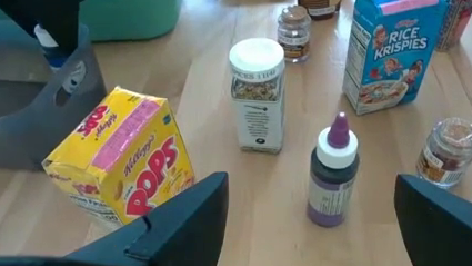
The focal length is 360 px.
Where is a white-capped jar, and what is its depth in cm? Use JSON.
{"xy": [257, 95], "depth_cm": 30.2}
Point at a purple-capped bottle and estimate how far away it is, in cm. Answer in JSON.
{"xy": [332, 173], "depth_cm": 25.3}
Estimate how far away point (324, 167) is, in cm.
25.4
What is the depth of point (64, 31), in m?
0.31
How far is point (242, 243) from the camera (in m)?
0.30
